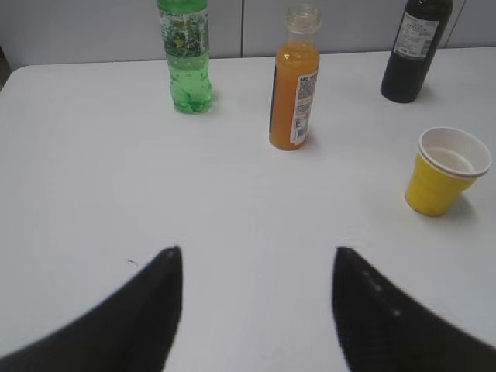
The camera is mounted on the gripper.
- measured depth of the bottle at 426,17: 0.507 m
